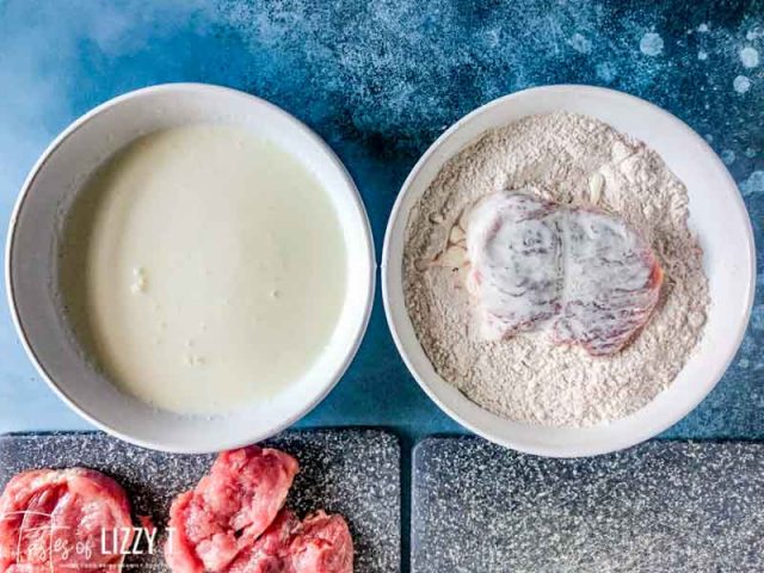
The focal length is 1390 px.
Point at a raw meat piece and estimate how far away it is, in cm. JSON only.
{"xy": [560, 272], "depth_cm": 74.0}
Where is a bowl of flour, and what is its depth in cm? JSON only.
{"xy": [572, 179], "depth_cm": 76.2}
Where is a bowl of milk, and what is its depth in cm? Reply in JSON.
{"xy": [189, 266], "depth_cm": 75.6}
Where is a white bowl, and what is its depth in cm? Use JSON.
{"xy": [704, 222], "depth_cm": 76.3}
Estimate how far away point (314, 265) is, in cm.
76.3
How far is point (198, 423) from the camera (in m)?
0.769
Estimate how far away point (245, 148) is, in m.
0.763
